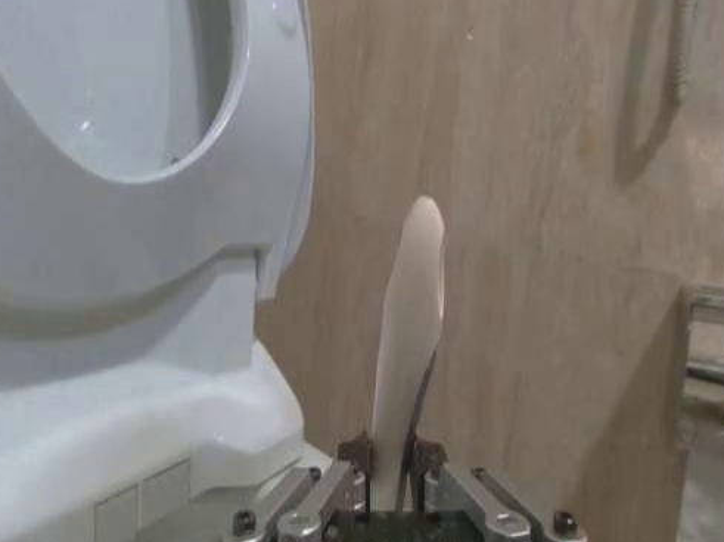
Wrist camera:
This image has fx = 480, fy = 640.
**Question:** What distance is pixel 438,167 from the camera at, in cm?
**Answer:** 71.9

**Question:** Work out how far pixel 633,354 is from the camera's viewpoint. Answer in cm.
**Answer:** 60.0

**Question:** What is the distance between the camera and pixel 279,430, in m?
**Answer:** 0.430

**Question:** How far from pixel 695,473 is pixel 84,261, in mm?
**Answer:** 601

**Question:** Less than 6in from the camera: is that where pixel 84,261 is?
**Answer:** no

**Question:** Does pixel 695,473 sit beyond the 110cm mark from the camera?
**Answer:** no

